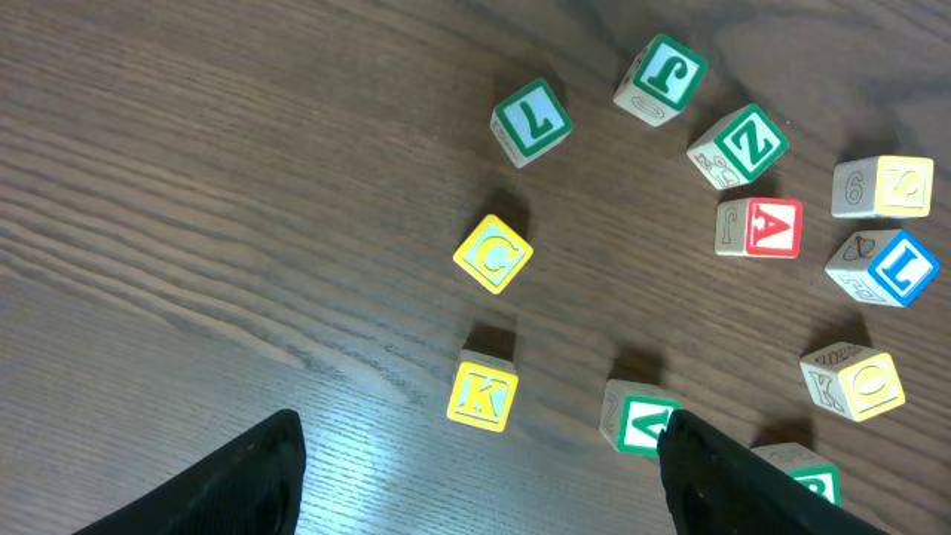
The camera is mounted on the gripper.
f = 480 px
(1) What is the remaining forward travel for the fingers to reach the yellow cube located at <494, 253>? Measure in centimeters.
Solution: about 14.8 cm
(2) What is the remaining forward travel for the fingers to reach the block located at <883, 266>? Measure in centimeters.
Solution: about 15.4 cm
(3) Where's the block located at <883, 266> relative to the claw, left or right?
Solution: right
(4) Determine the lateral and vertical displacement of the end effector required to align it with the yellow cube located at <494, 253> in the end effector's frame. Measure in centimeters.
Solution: 0.8 cm right, then 2.7 cm down
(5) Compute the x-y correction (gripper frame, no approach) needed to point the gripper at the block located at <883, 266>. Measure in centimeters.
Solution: 21.1 cm right, then 3.7 cm down
